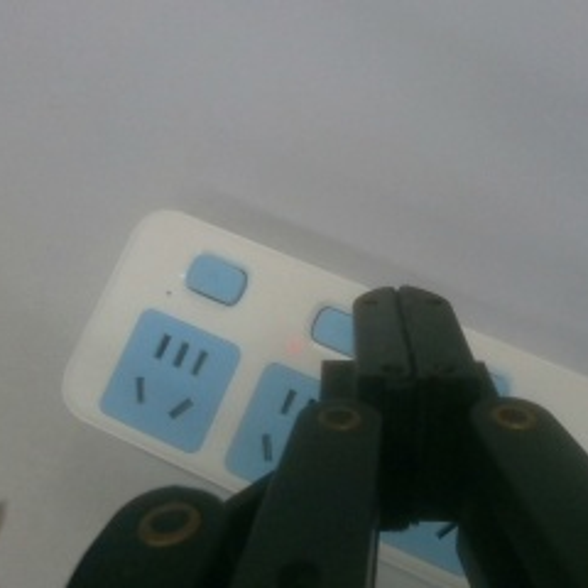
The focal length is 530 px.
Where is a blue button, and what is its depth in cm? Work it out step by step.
Position in the image: (214, 278)
Endpoints: (192, 268), (244, 290)
Size in pixels = √((244 − 192)² + (290 − 268)²) = 56 px
Physical size ≈ 1.8 cm
Depth = focal length × physical size ÷ size in pixels = 530 × 1.8 ÷ 56 = 17.0 cm
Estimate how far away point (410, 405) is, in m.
0.081
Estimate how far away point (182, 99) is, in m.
0.205
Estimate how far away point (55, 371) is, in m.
0.191
